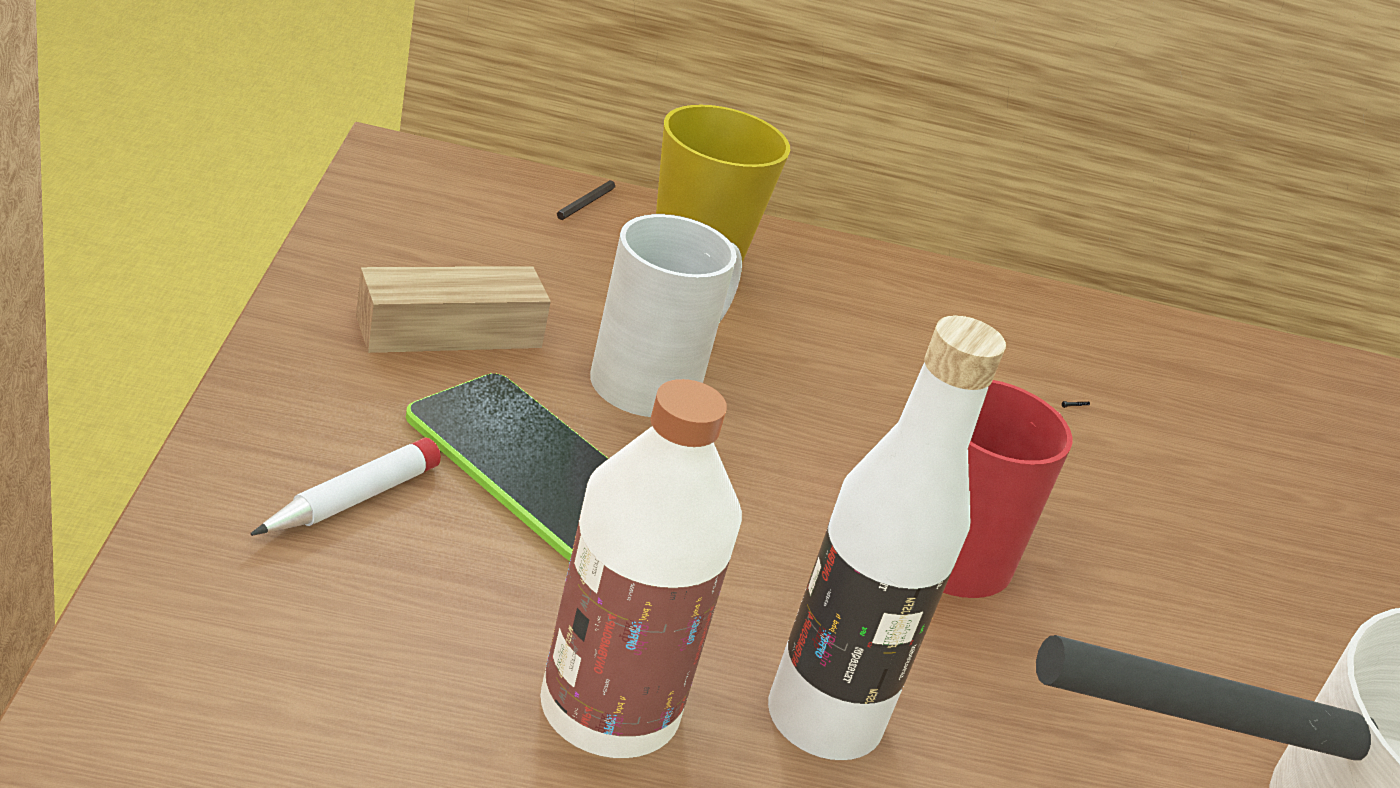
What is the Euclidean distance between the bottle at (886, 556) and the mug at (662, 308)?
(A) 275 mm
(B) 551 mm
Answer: (A) 275 mm
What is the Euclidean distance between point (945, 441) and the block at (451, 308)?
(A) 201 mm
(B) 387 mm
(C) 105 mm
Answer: (B) 387 mm
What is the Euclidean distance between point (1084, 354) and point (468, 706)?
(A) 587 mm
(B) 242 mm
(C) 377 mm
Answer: (A) 587 mm
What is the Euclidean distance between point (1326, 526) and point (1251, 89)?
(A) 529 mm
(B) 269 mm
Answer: (A) 529 mm
